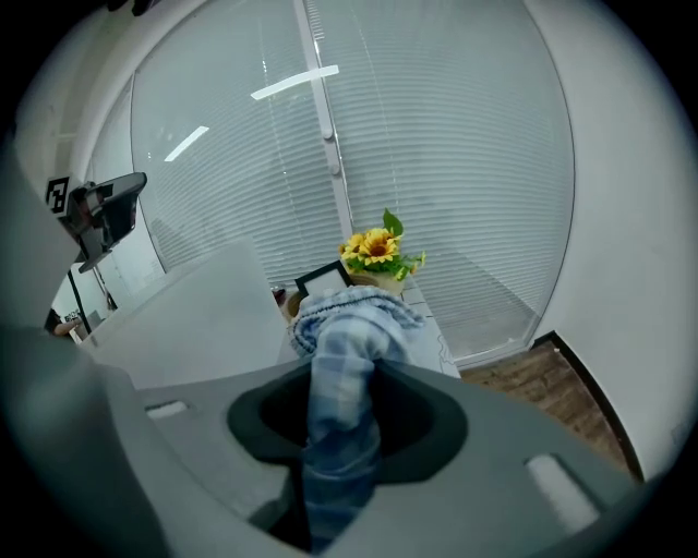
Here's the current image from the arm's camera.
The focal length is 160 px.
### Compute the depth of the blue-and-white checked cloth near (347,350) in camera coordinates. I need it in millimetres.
Maybe 89 mm.

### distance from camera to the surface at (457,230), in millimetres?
The camera is 499 mm from the surface at (457,230).

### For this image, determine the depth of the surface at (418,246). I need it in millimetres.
Its depth is about 537 mm.

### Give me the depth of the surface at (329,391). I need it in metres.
0.078 m from the camera.

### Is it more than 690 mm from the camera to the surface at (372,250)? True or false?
False

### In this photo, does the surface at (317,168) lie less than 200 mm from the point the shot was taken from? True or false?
False

